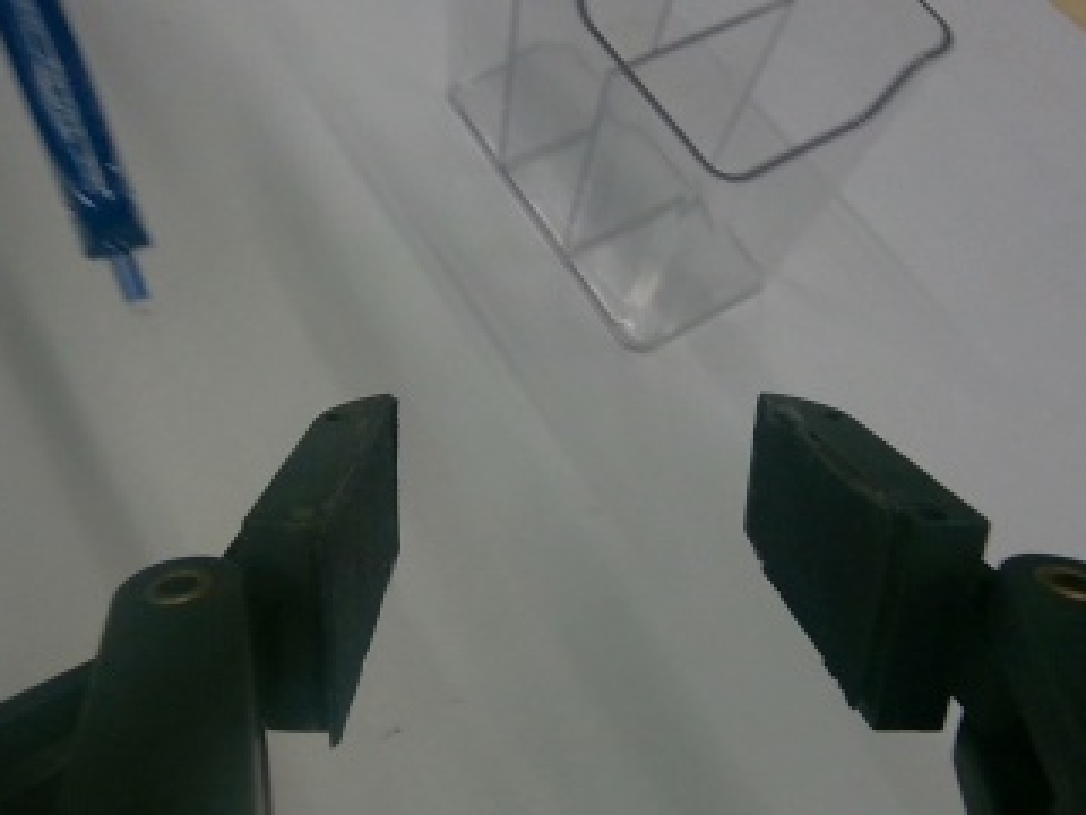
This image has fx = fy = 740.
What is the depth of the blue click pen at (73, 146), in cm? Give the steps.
Physical span ≈ 1.0 cm
Opposite edges: (51, 156), (108, 133)
Span in the image = √((108 - 51)² + (156 - 133)²) = 61 px
Distance from the camera = focal length · physical span / span in the image = 740 · 1.0 / 61 = 12.1 cm
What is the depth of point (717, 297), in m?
0.241
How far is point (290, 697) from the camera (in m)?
0.069
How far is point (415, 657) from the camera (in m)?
0.201
